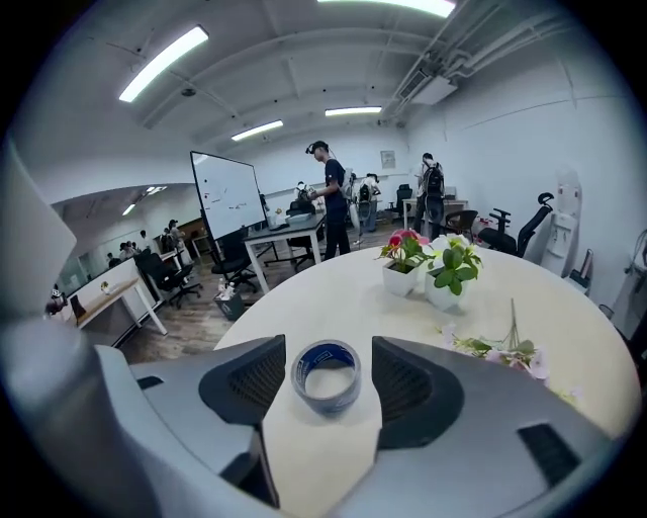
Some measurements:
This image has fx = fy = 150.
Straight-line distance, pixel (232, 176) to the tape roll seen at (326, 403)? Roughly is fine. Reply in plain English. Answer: I'd say 230 centimetres.
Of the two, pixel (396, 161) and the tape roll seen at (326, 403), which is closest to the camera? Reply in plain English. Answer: Should be the tape roll seen at (326, 403).
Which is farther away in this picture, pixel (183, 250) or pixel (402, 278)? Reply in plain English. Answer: The farther one is pixel (183, 250).
